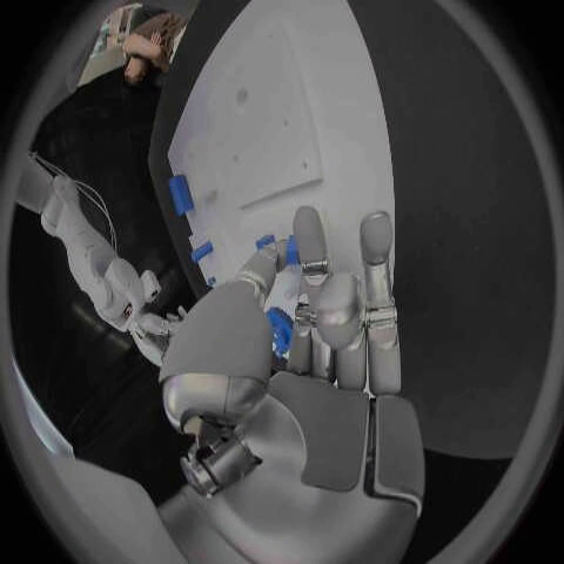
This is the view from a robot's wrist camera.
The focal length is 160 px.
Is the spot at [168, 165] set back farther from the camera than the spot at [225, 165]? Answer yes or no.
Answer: Yes.
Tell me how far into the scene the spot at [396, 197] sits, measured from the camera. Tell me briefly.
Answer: About 8.4 centimeters from the camera.
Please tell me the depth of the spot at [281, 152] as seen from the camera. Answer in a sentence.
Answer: I'd say 11.0 centimeters.
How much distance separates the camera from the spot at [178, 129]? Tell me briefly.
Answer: Roughly 20.0 centimeters.
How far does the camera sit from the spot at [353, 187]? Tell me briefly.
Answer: Estimated at 9.8 centimeters.
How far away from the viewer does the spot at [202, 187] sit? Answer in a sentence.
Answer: It's roughly 19.8 centimeters from the lens.
